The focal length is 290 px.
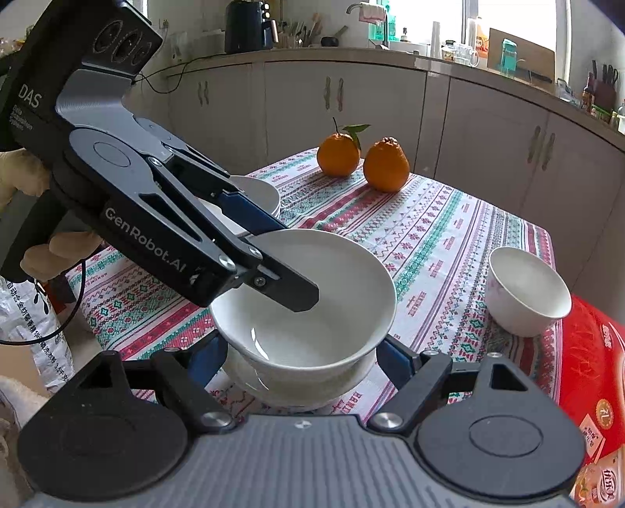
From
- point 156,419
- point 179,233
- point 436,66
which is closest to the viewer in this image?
point 156,419

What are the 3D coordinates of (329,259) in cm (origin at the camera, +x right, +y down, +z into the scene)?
(1.6, -0.6, 18.1)

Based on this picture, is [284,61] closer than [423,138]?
No

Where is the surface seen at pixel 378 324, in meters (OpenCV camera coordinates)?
(0.039, 0.029, 0.144)

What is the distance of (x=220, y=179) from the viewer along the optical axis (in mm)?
176

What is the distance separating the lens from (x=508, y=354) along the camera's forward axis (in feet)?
0.74

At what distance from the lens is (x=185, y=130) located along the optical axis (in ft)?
5.42

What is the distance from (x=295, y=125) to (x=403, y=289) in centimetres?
116.0

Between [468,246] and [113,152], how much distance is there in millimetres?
416

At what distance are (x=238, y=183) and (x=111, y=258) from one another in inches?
8.39

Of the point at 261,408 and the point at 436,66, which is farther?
the point at 436,66

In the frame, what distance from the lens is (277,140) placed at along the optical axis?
52.49 inches

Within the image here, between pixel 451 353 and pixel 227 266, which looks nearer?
pixel 227 266

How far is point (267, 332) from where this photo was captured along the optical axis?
6.56 inches

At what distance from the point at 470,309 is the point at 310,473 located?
290 mm

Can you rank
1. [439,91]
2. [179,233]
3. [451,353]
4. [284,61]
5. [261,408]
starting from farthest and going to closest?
[284,61]
[439,91]
[451,353]
[261,408]
[179,233]

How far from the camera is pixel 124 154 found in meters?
0.09

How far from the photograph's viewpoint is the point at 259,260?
0.12 meters

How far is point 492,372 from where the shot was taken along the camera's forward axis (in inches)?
2.84

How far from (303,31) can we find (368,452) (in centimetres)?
186.1

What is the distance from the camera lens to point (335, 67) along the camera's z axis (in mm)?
960

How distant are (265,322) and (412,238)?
27.7 cm

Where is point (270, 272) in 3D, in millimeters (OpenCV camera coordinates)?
(-15, 2, 129)
